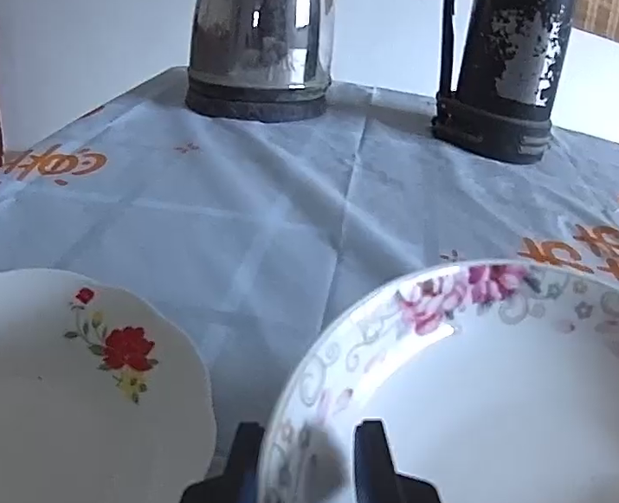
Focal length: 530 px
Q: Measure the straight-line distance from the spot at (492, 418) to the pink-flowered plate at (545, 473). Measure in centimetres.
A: The Euclidean distance from the spot at (492, 418) to the pink-flowered plate at (545, 473) measures 2.6 centimetres.
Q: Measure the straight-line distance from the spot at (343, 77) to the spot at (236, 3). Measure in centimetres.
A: The Euclidean distance from the spot at (343, 77) to the spot at (236, 3) measures 136.8 centimetres.
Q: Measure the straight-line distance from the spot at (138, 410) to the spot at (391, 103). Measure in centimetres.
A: The Euclidean distance from the spot at (138, 410) to the spot at (391, 103) measures 55.7 centimetres.
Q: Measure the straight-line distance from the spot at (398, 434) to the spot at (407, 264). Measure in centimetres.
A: The Euclidean distance from the spot at (398, 434) to the spot at (407, 264) measures 18.1 centimetres.
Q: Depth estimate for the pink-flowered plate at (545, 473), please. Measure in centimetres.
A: In camera coordinates, the pink-flowered plate at (545, 473) has a depth of 14.5 centimetres.
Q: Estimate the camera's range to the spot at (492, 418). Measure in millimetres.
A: The depth of the spot at (492, 418) is 155 millimetres.
